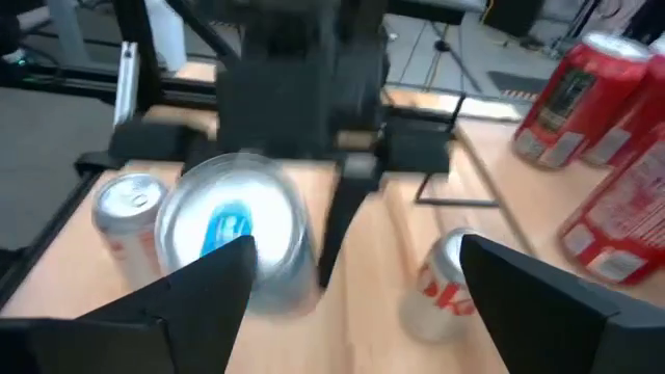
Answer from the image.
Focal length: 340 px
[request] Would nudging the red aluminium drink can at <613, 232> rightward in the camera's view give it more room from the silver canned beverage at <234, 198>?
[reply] yes
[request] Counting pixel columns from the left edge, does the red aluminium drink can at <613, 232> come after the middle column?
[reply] yes
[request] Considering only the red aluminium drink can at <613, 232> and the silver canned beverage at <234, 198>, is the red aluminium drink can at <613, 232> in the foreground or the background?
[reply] the background
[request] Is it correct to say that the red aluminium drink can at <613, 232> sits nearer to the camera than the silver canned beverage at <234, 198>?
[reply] no
